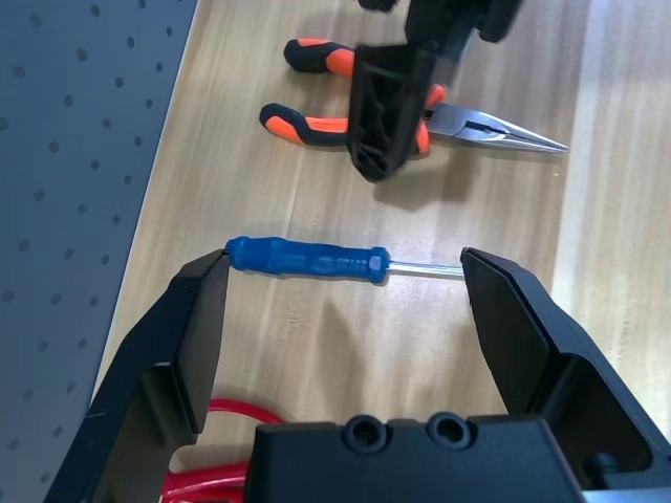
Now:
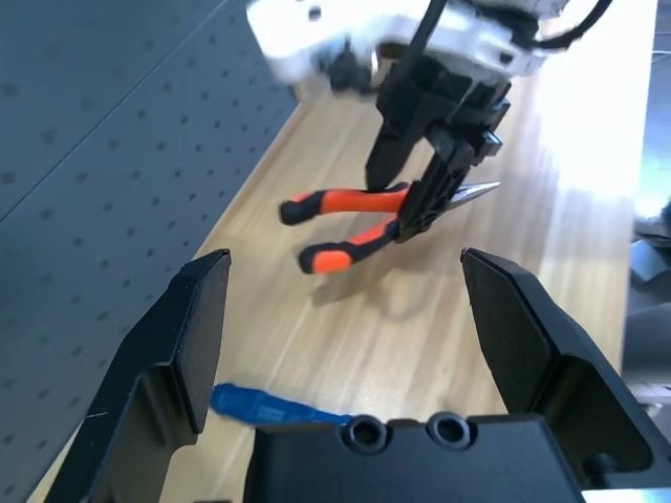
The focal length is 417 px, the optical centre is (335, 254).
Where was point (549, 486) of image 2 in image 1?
on the gripper
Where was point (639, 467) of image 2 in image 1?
on the gripper
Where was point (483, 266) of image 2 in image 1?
on the gripper
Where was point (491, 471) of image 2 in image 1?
on the gripper
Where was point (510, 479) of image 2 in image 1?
on the gripper
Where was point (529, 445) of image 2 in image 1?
on the gripper
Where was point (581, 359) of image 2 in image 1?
on the gripper
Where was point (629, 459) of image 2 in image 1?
on the gripper
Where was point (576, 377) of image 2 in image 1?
on the gripper
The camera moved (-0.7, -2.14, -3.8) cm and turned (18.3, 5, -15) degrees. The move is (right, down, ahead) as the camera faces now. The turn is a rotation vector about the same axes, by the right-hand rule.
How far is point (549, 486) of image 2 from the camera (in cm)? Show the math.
Same point in image 1: it moves with the camera, so can't triangulate
Depth by eye ≈ 5.5 cm
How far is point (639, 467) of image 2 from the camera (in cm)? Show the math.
Same point in image 1: it moves with the camera, so can't triangulate
Depth by eye ≈ 6.7 cm
